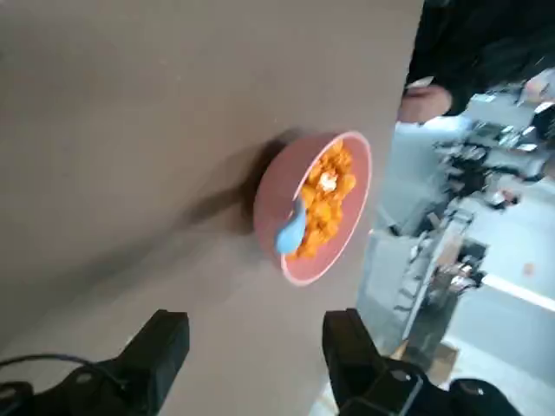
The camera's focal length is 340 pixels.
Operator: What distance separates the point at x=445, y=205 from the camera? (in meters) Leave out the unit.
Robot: 6.57
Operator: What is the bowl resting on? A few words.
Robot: A plain, light-coloured tabletop
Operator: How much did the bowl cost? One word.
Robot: Unknown
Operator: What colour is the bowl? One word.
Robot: Pink
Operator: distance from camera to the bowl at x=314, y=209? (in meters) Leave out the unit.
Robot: 0.30
